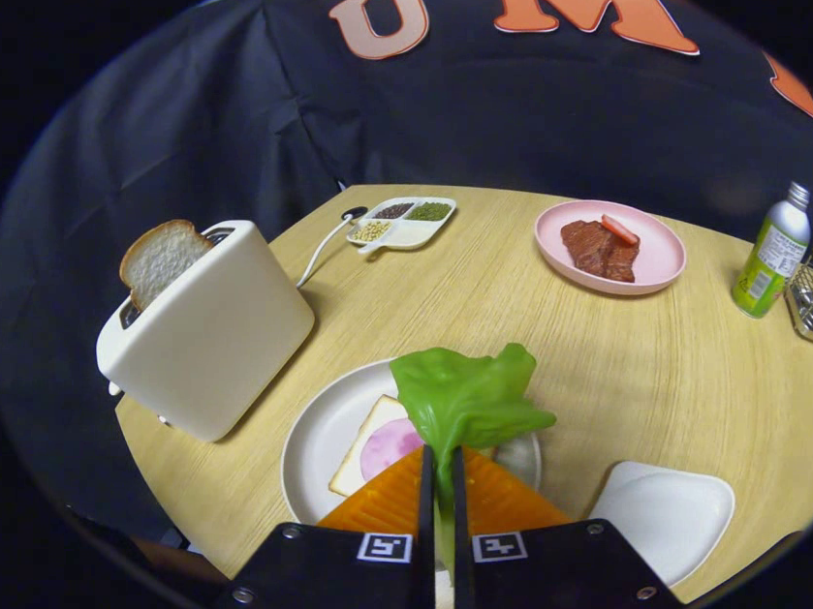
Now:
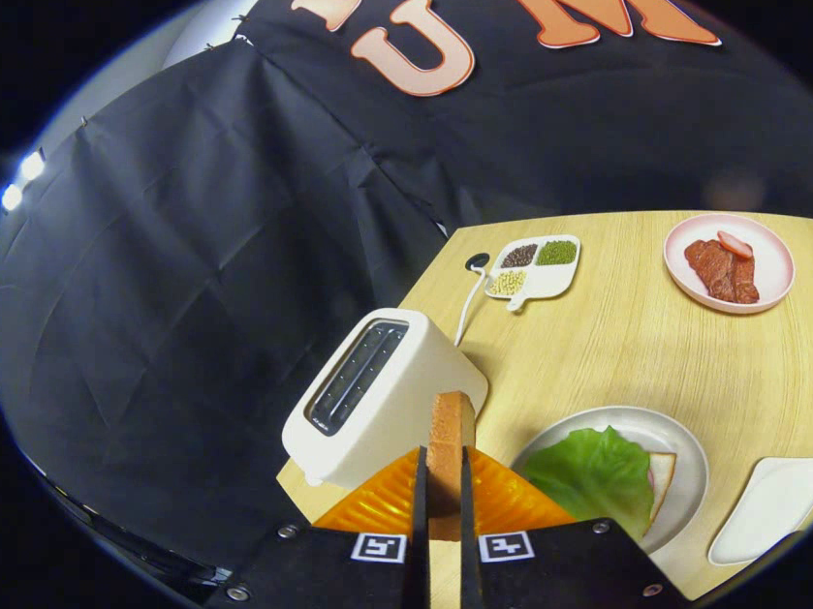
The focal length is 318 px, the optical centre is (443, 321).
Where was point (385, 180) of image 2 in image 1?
[302, 131]
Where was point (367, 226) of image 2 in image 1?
[269, 172]
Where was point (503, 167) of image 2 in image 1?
[415, 135]
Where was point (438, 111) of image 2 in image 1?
[374, 75]
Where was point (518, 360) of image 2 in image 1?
[355, 303]
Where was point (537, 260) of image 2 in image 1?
[407, 216]
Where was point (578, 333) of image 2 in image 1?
[422, 285]
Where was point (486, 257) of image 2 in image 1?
[364, 210]
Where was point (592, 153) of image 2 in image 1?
[504, 133]
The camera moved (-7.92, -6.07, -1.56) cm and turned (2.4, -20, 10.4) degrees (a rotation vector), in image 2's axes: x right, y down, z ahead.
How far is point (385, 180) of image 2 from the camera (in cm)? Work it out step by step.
Same point in image 1: (302, 131)
Lens distortion: too large to triangulate
Estimated depth ≈ 91.7 cm
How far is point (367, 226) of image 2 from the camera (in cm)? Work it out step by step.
Same point in image 1: (269, 172)
Lens distortion: too large to triangulate
Estimated depth ≈ 95.4 cm
